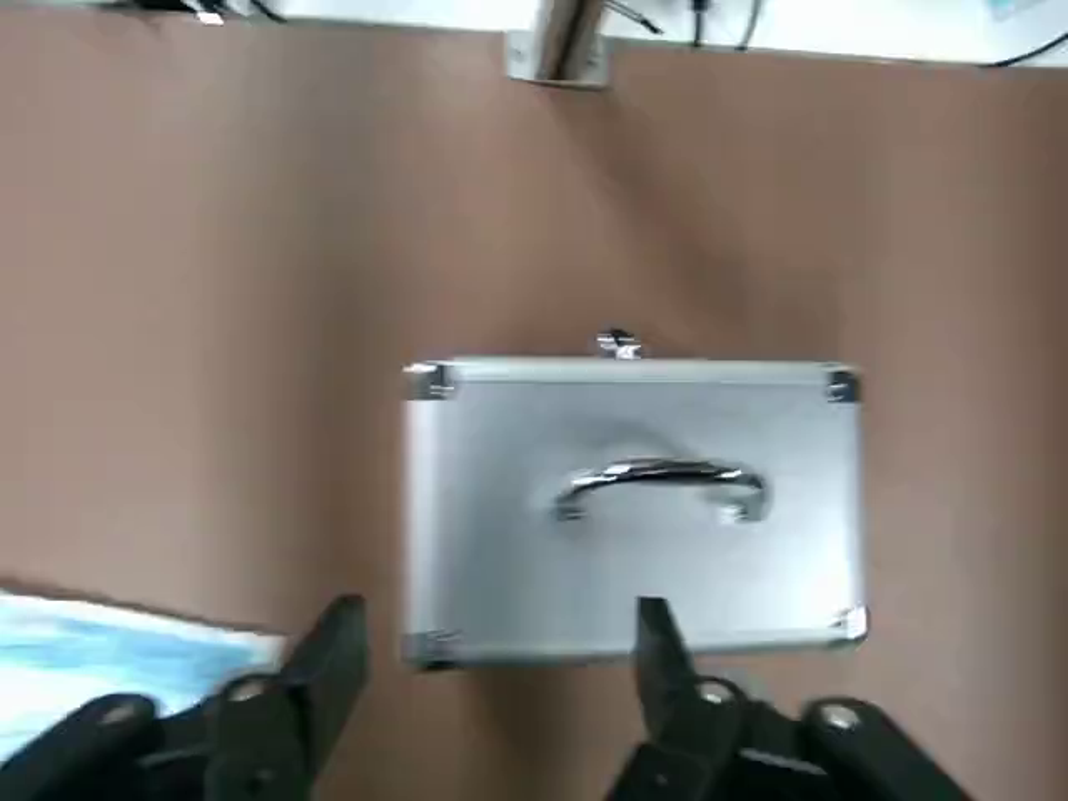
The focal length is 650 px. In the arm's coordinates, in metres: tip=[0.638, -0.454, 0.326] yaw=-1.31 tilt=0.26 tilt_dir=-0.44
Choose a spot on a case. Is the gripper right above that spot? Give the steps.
Case: at (484, 503)
Going straight down, the gripper lands at: (469, 534)
Gap right in the image ≈ 0.008 m
Gap up in the image ≈ 0.015 m
Image right, in the arm's axes = (cos(yaw), sin(yaw)) = (cos(-1.31), sin(-1.31)) = (0.258, -0.966)
Image up, in the arm's axes = (-sin(yaw), cos(yaw)) = (0.966, 0.258)
Move = gap right * image right + gap up * image up = 0.008 * (0.258, -0.966) + 0.015 * (0.966, 0.258) = (0.017, -0.004) m
Target = tip + move = (0.638, -0.454) + (0.017, -0.004) = (0.655, -0.458) m
Distance to move = sqrt(0.017^2 + (-0.004)^2) = 0.017 m
Lined up (within 0.02 m)? 0.017 < 0.02, so yes
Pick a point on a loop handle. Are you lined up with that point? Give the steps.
Loop handle: at (661, 471)
Going straight down, the gripper lands at: (469, 534)
Gap right in the image ≈ 0.096 m
Gap up in the image ≈ 0.031 m
Image right, in the arm's axes = (cos(yaw), sin(yaw)) = (cos(-1.31), sin(-1.31)) = (0.258, -0.966)
Image up, in the arm's axes = (-sin(yaw), cos(yaw)) = (0.966, 0.258)
Move = gap right * image right + gap up * image up = 0.096 * (0.258, -0.966) + 0.031 * (0.966, 0.258) = (0.055, -0.085) m
Target = tip + move = (0.638, -0.454) + (0.055, -0.085) = (0.693, -0.539) m
Distance to move = sqrt(0.055^2 + (-0.085)^2) = 0.101 m
Lined up (within 0.02 m)? 0.101 >= 0.02, so no
